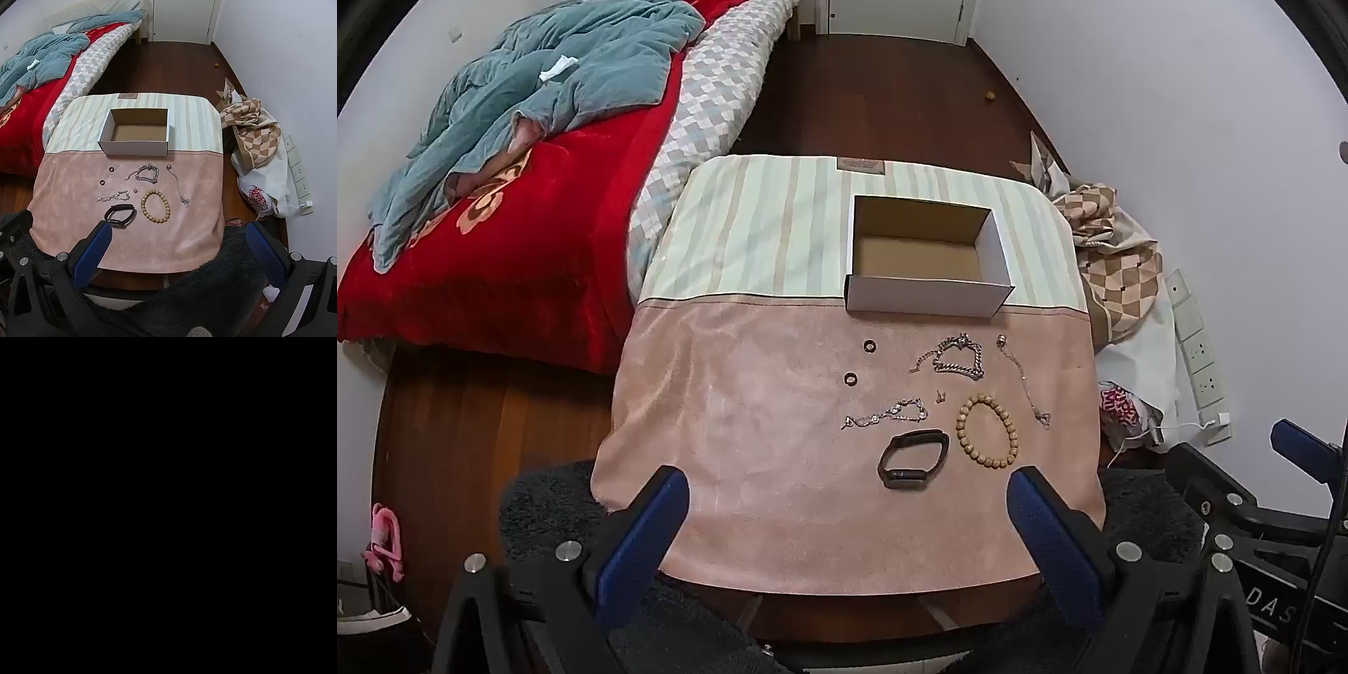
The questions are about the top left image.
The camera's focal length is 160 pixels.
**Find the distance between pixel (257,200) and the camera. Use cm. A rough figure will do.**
68 centimeters.

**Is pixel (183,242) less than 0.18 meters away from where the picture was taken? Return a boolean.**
False

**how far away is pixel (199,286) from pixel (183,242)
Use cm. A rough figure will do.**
12 centimeters.

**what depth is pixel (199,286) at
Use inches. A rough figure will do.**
9 inches.

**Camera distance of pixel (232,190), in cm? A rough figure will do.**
88 centimeters.

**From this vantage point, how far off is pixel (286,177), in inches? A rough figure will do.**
27 inches.

